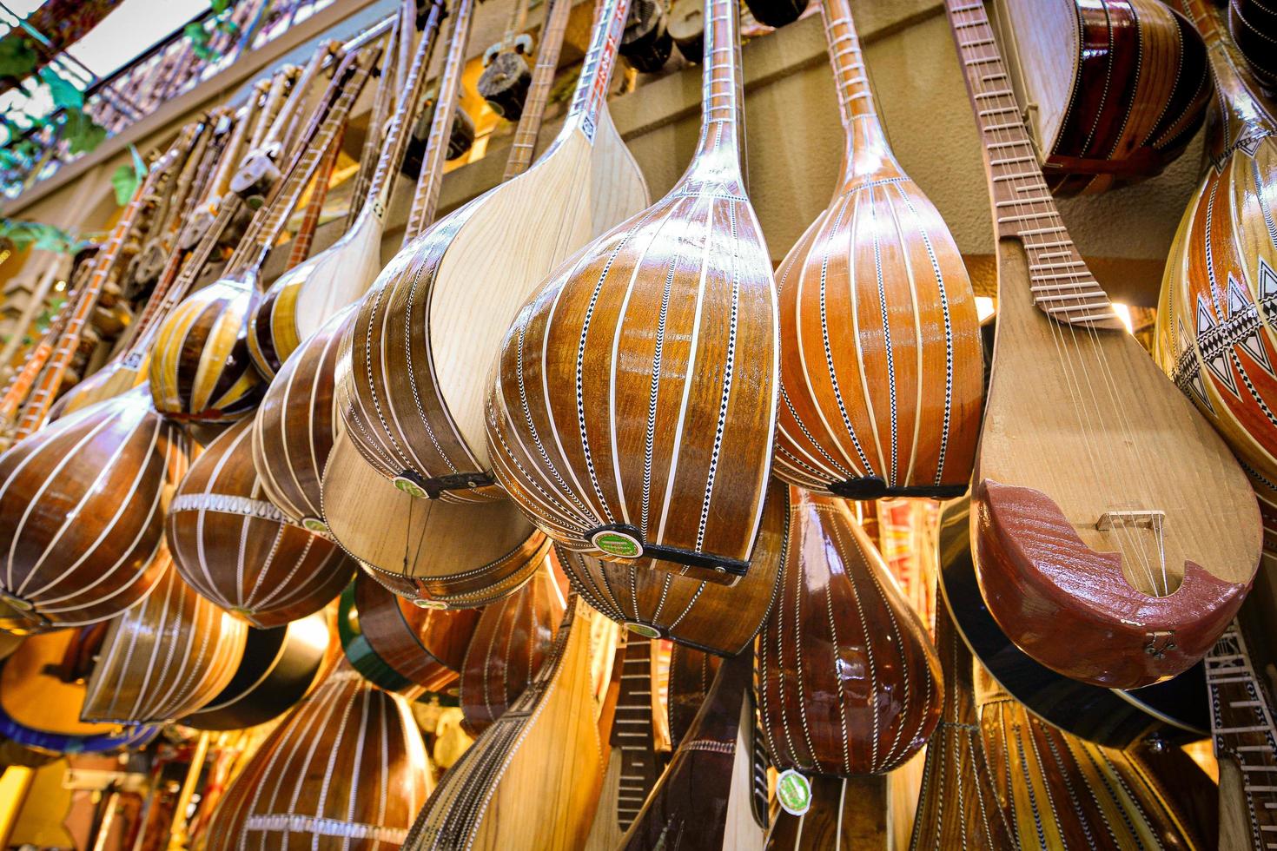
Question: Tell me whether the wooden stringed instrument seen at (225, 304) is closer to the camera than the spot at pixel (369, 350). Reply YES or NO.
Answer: NO

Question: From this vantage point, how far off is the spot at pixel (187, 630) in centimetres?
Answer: 162 cm

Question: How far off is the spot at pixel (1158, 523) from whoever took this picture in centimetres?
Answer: 69 cm

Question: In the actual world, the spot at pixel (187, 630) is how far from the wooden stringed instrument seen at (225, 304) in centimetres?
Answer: 64 cm

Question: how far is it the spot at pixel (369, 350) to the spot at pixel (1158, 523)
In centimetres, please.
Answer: 76 cm

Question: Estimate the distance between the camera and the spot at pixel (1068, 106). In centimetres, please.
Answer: 95 cm

